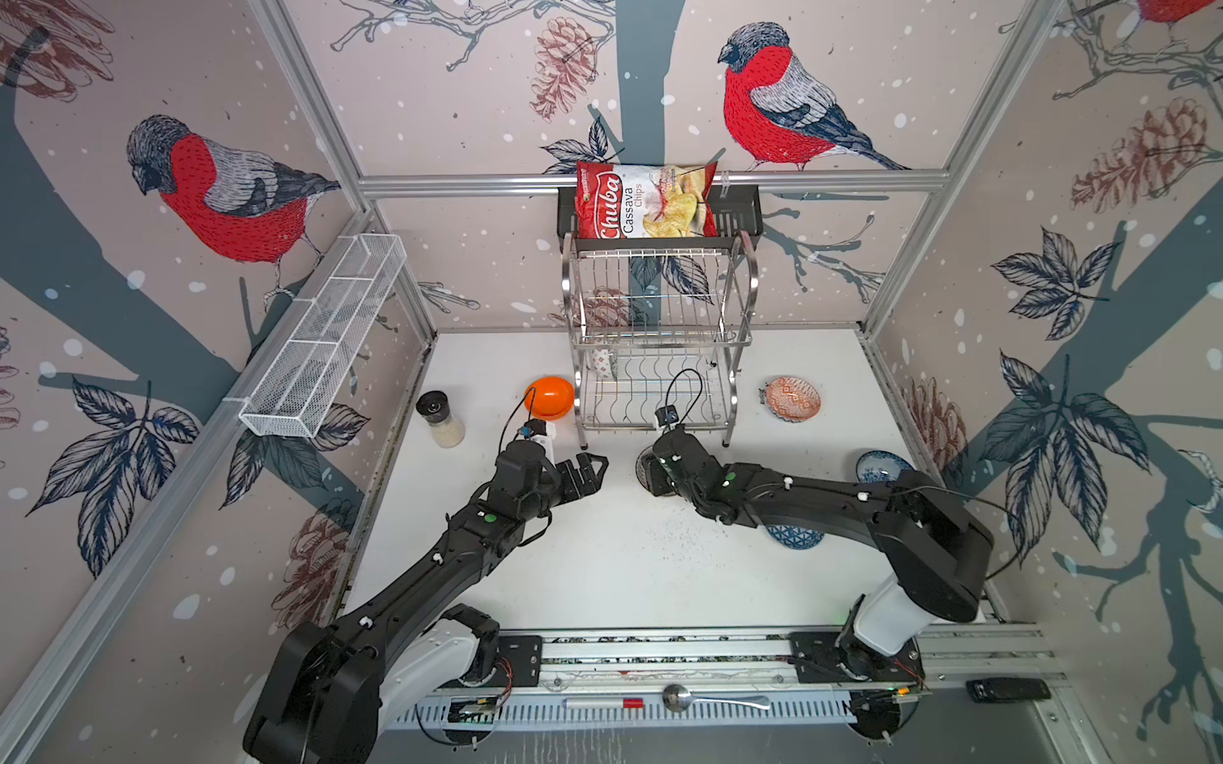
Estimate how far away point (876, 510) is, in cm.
48.2
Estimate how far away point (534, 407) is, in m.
1.028
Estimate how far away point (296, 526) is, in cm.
80.3
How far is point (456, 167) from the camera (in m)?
0.958
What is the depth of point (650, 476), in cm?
78.1
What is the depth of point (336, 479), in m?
0.895
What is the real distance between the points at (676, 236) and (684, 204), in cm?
6.2
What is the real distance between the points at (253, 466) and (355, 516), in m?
0.297
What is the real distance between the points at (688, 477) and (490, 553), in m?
0.284
